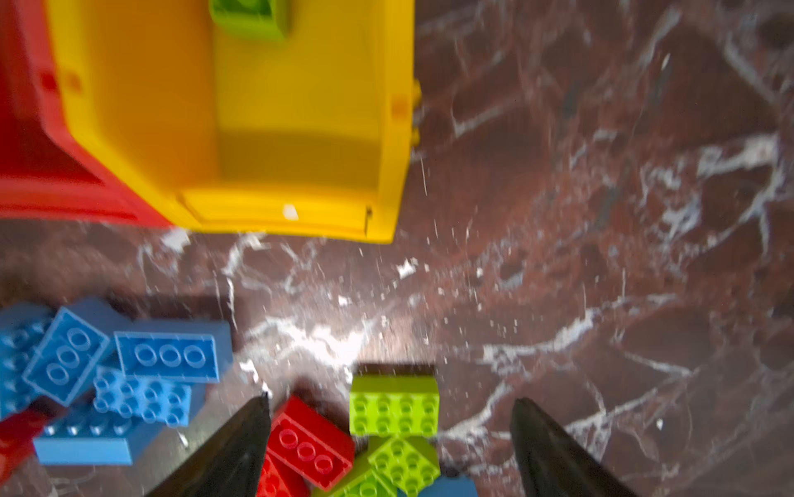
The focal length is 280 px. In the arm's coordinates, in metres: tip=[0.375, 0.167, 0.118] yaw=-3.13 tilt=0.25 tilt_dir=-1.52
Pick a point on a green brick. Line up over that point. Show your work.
Green brick: at (403, 459)
Spot straight below the gripper: (385, 291)
Error right in the image ≈ 0.014 m
Error up in the image ≈ -0.122 m
Image right, in the arm's axes = (cos(yaw), sin(yaw)) = (cos(-3.13), sin(-3.13)) = (-1.000, -0.012)
Image up, in the arm's axes = (-sin(yaw), cos(yaw)) = (0.012, -1.000)
Move = error right × image right + error up × image up = 0.014 × (-1.000, -0.012) + (-0.122) × (0.012, -1.000) = (-0.015, 0.122) m
New position = tip + move = (0.375, 0.167) + (-0.015, 0.122) = (0.360, 0.289) m
Distance to move = √((-0.015)² + 0.122²) = 0.123 m
Already lined up (within 0.02 m)? 0.123 ≥ 0.02, so no
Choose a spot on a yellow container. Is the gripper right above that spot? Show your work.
Yellow container: at (252, 135)
Spot straight below the gripper: (385, 291)
Error right in the image ≈ -0.080 m
Error up in the image ≈ 0.097 m
Image right, in the arm's axes = (cos(yaw), sin(yaw)) = (cos(-3.13), sin(-3.13)) = (-1.000, -0.012)
Image up, in the arm's axes = (-sin(yaw), cos(yaw)) = (0.012, -1.000)
Move = error right × image right + error up × image up = -0.080 × (-1.000, -0.012) + 0.097 × (0.012, -1.000) = (0.081, -0.096) m
New position = tip + move = (0.375, 0.167) + (0.081, -0.096) = (0.456, 0.071) m
Distance to move = √(0.081² + (-0.096)²) = 0.126 m
Lined up (within 0.02 m)? 0.126 ≥ 0.02, so no
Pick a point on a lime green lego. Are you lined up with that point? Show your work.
Lime green lego: at (393, 402)
Spot straight below the gripper: (385, 291)
Error right in the image ≈ 0.005 m
Error up in the image ≈ -0.073 m
Image right, in the arm's axes = (cos(yaw), sin(yaw)) = (cos(-3.13), sin(-3.13)) = (-1.000, -0.012)
Image up, in the arm's axes = (-sin(yaw), cos(yaw)) = (0.012, -1.000)
Move = error right × image right + error up × image up = 0.005 × (-1.000, -0.012) + (-0.073) × (0.012, -1.000) = (-0.006, 0.073) m
New position = tip + move = (0.375, 0.167) + (-0.006, 0.073) = (0.369, 0.240) m
Distance to move = √((-0.006)² + 0.073²) = 0.073 m
Lined up (within 0.02 m)? 0.073 ≥ 0.02, so no
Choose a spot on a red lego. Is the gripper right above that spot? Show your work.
Red lego: at (307, 442)
Spot straight below the gripper: (385, 291)
Error right in the image ≈ -0.058 m
Error up in the image ≈ -0.104 m
Image right, in the arm's axes = (cos(yaw), sin(yaw)) = (cos(-3.13), sin(-3.13)) = (-1.000, -0.012)
Image up, in the arm's axes = (-sin(yaw), cos(yaw)) = (0.012, -1.000)
Move = error right × image right + error up × image up = -0.058 × (-1.000, -0.012) + (-0.104) × (0.012, -1.000) = (0.057, 0.105) m
New position = tip + move = (0.375, 0.167) + (0.057, 0.105) = (0.432, 0.272) m
Distance to move = √(0.057² + 0.105²) = 0.119 m
Lined up (within 0.02 m)? 0.119 ≥ 0.02, so no
